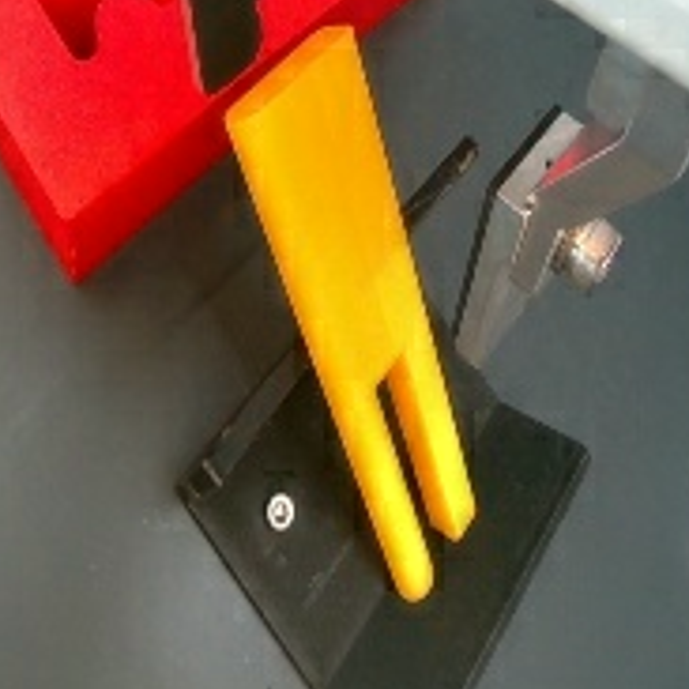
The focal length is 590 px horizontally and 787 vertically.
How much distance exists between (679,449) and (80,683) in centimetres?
28.4

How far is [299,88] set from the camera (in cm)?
14.2

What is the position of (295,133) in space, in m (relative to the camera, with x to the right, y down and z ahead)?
(-0.012, -0.039, 0.143)

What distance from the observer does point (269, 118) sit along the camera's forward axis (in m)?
0.14

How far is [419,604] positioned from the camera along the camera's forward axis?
0.735 ft

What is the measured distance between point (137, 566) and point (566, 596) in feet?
0.60

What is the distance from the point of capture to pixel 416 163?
280 millimetres

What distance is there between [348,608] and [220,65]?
153mm

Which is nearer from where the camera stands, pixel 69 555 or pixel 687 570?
pixel 69 555

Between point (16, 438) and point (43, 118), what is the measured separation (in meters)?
0.08

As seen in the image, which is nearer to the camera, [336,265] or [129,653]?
[336,265]

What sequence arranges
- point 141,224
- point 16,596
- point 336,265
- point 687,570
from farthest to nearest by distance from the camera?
point 687,570 > point 141,224 > point 16,596 > point 336,265

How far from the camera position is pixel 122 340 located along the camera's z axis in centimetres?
21.7

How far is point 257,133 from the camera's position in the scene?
0.14m

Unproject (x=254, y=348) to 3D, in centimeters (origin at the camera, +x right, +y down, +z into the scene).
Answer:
(-3.6, 0.1, 23.5)

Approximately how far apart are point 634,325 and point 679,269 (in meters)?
0.05

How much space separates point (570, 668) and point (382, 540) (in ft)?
0.36

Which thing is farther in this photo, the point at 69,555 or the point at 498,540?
the point at 498,540

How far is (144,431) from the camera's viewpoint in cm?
21.4

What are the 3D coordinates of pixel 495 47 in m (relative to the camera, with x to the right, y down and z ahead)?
(0.081, -0.121, 0.313)

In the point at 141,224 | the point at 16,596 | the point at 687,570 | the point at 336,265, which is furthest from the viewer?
the point at 687,570

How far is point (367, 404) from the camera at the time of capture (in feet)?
0.60

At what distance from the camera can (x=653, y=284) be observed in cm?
32.3
